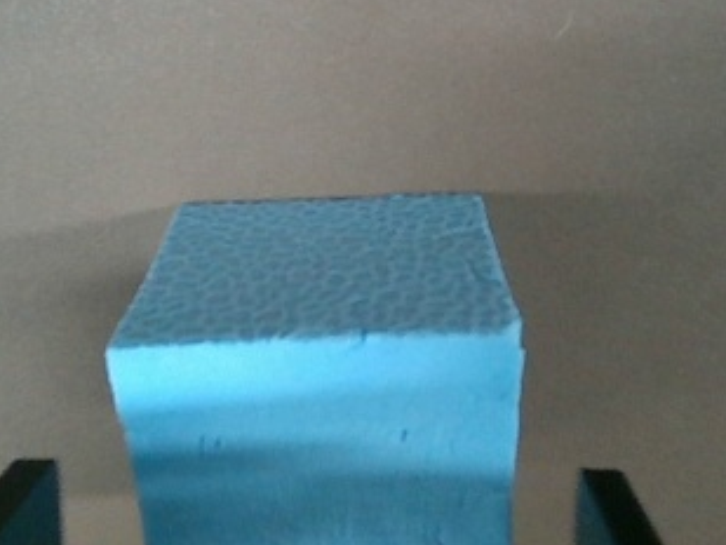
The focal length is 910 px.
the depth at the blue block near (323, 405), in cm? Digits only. 12.4
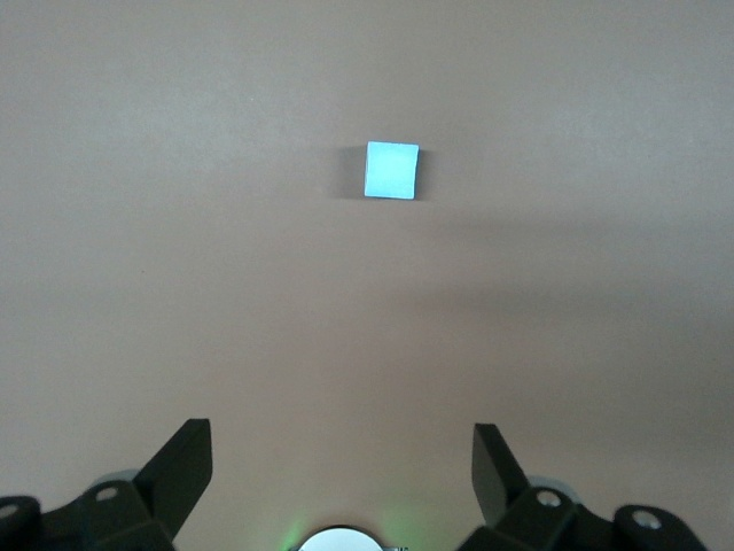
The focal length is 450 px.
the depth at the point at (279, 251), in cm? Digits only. 59.0
